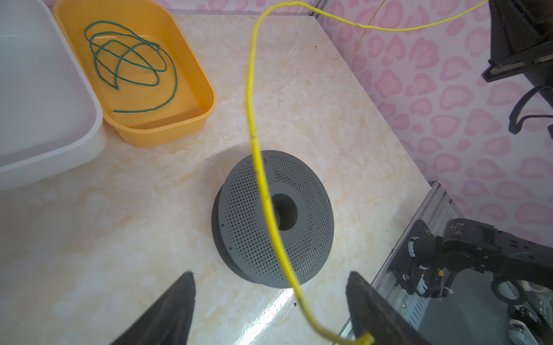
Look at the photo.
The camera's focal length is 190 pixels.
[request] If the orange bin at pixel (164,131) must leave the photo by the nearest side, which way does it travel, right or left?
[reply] left
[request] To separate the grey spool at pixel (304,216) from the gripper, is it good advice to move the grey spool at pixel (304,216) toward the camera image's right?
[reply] yes
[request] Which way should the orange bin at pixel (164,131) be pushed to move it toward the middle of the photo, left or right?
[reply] right
